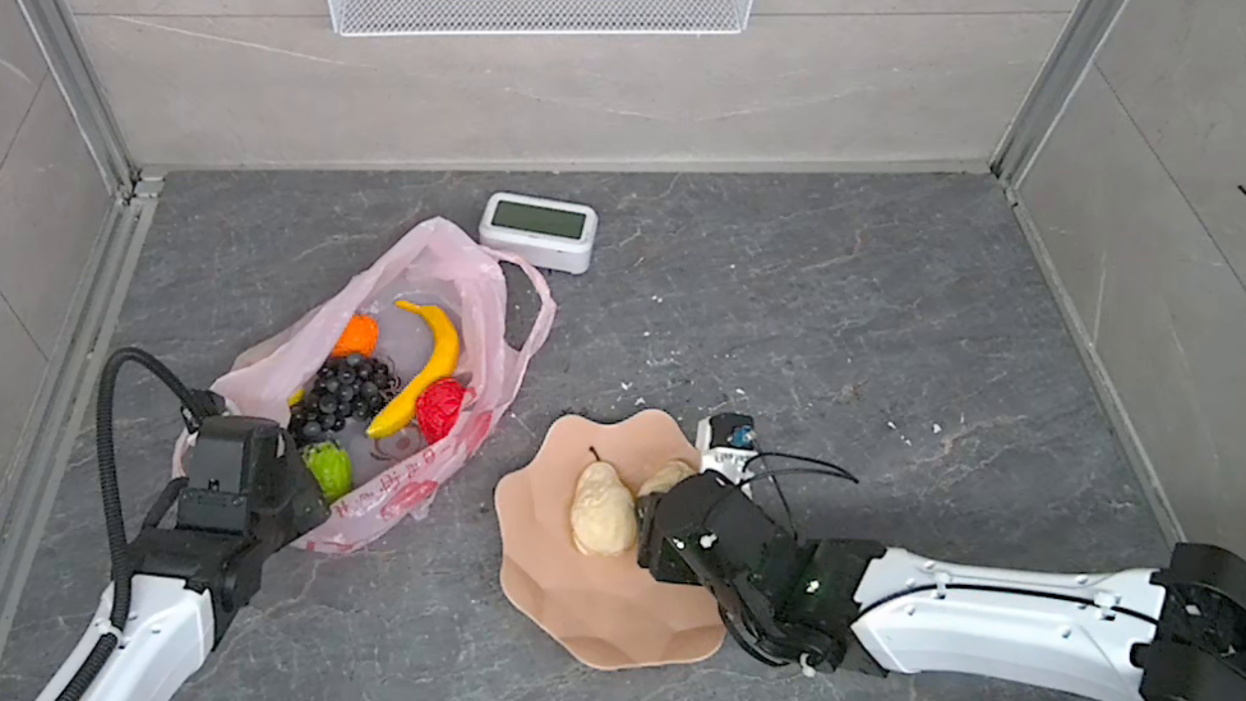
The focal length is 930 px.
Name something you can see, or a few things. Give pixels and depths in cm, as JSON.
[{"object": "orange fake orange", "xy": [360, 337], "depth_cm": 100.6}, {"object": "pink plastic shopping bag", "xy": [495, 312], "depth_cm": 94.9}, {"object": "red fake fruit", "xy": [435, 404], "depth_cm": 93.3}, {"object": "green fake apple", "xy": [332, 466], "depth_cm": 89.5}, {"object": "yellow fake banana", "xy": [435, 370], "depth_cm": 100.0}, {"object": "black fake grapes", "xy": [344, 391], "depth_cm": 96.0}]
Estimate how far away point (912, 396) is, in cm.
102.2
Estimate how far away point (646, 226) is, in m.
1.179
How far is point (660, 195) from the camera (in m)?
1.207
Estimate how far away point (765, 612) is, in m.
0.649
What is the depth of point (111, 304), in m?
1.123
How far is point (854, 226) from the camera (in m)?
1.179
